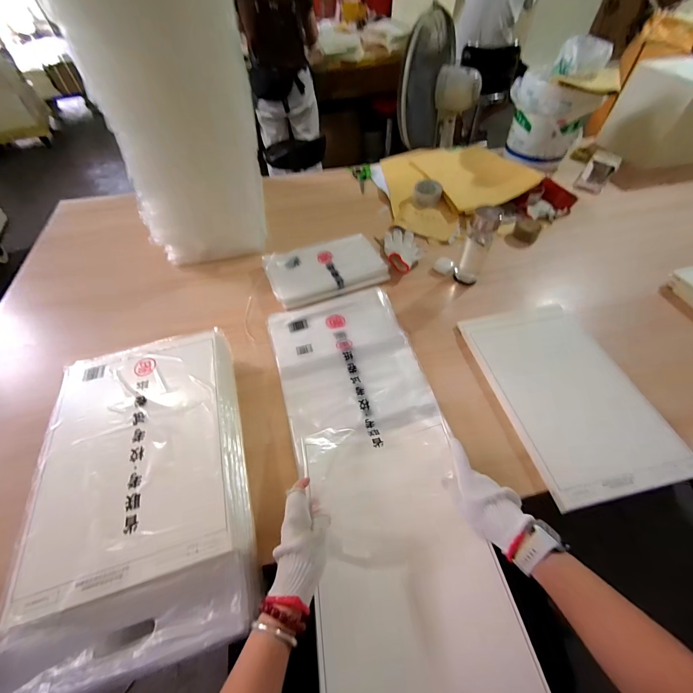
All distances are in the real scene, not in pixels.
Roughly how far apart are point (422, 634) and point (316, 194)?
120.5 centimetres

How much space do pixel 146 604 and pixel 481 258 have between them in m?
0.87

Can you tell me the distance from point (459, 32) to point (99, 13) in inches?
86.90

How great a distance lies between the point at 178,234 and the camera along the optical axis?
0.84 meters

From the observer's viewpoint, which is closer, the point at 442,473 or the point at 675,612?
the point at 442,473

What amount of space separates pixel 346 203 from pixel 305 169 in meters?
1.02

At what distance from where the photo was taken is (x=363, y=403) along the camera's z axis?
0.61m

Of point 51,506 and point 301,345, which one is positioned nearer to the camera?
point 51,506

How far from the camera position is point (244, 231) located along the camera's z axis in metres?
0.85

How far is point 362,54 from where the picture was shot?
203.1 cm

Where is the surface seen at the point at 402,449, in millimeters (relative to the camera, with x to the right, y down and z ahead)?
(97, 180, 551)

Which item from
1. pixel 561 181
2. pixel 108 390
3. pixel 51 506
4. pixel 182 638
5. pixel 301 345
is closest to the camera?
pixel 182 638

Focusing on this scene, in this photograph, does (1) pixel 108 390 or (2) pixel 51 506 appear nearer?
(2) pixel 51 506

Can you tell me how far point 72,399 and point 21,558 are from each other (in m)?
0.23

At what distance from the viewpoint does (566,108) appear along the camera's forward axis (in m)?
0.98

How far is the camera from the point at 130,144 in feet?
2.19

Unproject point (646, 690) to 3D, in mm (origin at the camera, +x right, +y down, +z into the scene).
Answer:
(273, 313, 288)

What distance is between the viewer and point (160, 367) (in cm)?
58.1

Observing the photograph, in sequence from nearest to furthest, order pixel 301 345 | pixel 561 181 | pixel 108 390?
pixel 108 390, pixel 301 345, pixel 561 181

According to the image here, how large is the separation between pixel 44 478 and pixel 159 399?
17.6cm

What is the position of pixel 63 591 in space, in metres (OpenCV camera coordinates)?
(-0.344, 0.297, 0.384)

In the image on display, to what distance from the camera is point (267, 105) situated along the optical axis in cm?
190.5

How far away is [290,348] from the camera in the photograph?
708 mm
